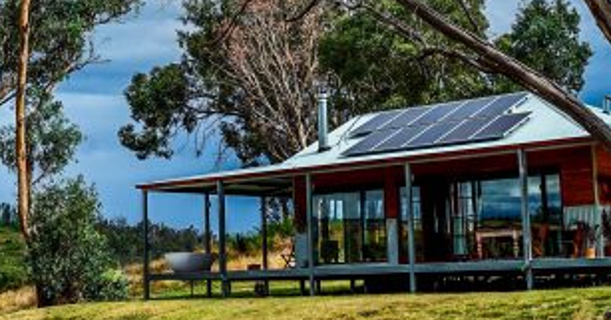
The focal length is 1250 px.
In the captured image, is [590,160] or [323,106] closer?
[590,160]

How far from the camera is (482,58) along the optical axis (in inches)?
372

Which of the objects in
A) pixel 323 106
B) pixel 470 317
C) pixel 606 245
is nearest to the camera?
pixel 470 317

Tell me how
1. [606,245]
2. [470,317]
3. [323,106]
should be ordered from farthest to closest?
1. [323,106]
2. [606,245]
3. [470,317]

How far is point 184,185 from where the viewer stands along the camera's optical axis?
26.3 m

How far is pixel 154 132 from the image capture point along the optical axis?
4422 cm

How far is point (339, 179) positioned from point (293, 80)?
1424cm

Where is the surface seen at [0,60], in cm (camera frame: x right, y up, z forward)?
(-745, 243, 3021)

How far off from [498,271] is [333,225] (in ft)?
13.5

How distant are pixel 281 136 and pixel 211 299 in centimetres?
1555

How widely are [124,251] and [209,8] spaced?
13.1 meters

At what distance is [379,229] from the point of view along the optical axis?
24.9m

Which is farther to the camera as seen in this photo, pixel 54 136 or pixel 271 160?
pixel 271 160

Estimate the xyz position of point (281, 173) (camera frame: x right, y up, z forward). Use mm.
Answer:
(-461, -267, 24132)

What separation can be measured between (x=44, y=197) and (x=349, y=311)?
12663mm

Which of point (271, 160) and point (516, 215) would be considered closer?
point (516, 215)

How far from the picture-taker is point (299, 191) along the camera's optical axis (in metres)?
26.3

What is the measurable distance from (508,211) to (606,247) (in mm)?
2114

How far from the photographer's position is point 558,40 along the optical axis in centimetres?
4223

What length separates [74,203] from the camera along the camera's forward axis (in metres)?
28.5

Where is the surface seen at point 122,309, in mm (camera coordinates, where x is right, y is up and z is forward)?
(-3366, -2747, 22989)

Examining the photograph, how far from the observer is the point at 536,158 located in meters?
22.6

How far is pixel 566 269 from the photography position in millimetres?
22356
